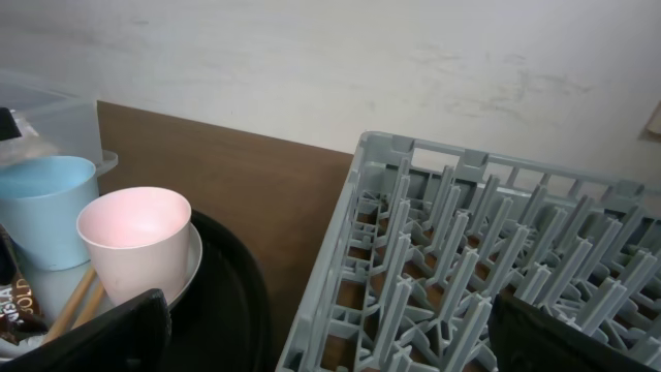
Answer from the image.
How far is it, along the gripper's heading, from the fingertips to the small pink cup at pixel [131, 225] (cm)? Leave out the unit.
17
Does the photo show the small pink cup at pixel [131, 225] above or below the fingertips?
above
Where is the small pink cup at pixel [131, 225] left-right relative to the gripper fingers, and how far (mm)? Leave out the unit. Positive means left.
164
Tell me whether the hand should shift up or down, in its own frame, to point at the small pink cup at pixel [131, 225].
down
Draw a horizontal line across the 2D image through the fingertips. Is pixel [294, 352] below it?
yes
